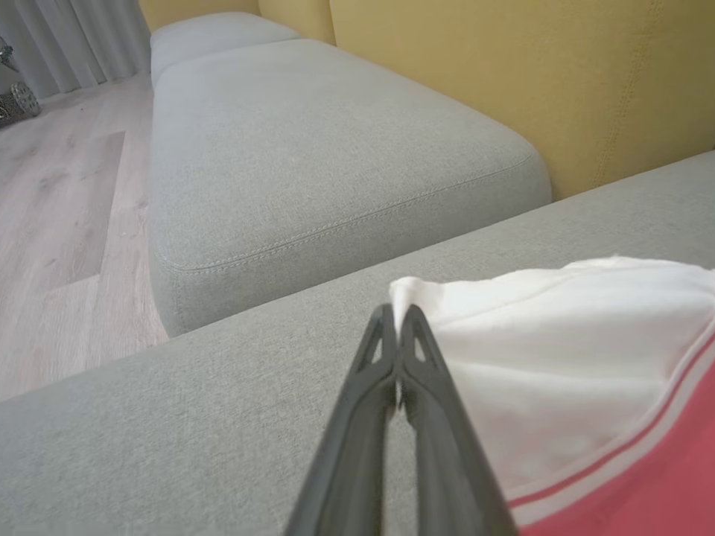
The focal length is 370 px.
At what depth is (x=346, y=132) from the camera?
1.758ft

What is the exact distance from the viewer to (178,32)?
1.69 m

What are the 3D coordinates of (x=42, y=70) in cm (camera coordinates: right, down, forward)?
(-217.8, -137.3, 267.9)

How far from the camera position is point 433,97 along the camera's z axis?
0.66 meters

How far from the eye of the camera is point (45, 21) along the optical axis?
8.363 ft

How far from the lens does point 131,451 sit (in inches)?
8.29

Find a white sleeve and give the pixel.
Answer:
(561, 336)

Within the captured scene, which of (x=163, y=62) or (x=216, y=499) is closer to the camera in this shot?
(x=216, y=499)

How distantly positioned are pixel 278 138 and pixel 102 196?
1.12m

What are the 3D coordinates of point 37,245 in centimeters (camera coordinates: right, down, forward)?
(-96.0, -6.8, 116.2)

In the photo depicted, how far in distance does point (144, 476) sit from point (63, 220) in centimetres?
137.6

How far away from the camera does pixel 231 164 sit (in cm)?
51.4

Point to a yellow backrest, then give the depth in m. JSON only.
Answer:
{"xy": [553, 74], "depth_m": 0.501}

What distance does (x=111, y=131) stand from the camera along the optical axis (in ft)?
6.31

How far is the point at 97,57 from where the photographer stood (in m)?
2.77

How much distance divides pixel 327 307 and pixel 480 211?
11.29 inches

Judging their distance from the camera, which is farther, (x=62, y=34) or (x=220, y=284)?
(x=62, y=34)

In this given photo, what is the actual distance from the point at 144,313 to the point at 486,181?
0.79m
